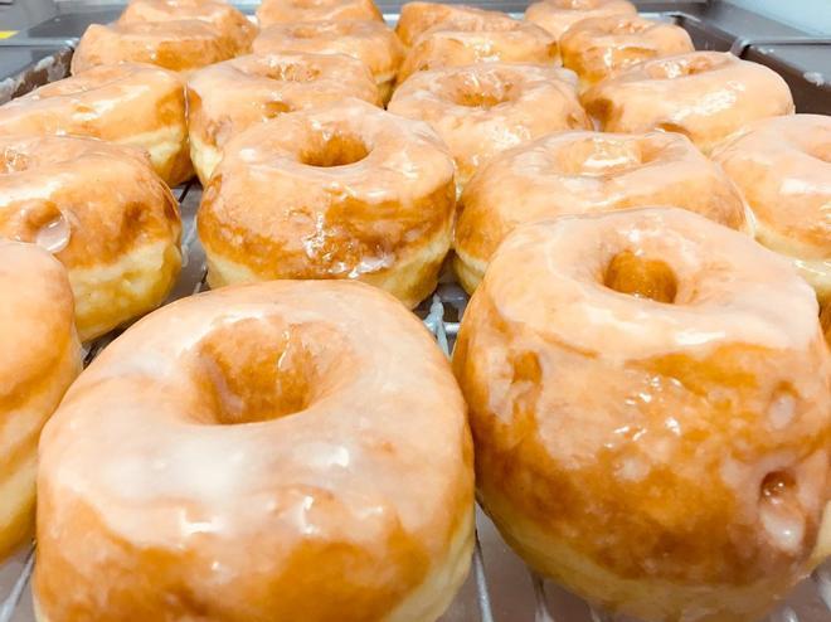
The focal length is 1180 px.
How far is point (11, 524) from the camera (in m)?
0.318
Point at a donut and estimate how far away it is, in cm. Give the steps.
Location: (584, 188)
Opposite edges: (458, 210), (715, 165)
Apparent size = √((715 − 458)² + (210 − 165)²) = 261 px
Real size ≈ 8.8 cm
Depth = focal length × real size ÷ apparent size = 1180 × 8.8 ÷ 261 = 39.8 cm
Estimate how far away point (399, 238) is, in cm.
39.8
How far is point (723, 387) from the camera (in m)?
0.284
